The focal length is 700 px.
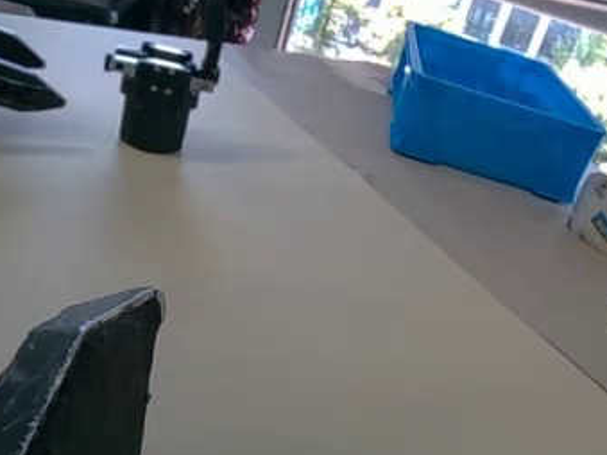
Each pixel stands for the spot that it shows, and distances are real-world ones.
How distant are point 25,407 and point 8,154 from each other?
422 millimetres

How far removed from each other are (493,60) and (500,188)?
8.40 inches

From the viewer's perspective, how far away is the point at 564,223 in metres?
0.626

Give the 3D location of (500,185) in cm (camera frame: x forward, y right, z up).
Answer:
(67.6, 19.2, 4.1)

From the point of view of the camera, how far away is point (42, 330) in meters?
0.078

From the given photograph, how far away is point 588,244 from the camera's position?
593 mm

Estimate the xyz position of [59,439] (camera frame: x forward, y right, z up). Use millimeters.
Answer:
(68, -23, -20)

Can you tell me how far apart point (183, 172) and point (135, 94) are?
2.48 inches

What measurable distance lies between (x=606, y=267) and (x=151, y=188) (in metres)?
0.359

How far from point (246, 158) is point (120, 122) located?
0.096 metres

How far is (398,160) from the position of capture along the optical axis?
65.5cm

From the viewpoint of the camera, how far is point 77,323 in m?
0.081

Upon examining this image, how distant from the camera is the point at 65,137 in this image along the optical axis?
0.500m

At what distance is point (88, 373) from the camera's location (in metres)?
0.076

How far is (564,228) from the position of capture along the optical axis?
61.0 centimetres

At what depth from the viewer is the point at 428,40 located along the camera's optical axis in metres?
0.800

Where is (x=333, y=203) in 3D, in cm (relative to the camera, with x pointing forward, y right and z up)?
(52.0, 2.3, 1.7)
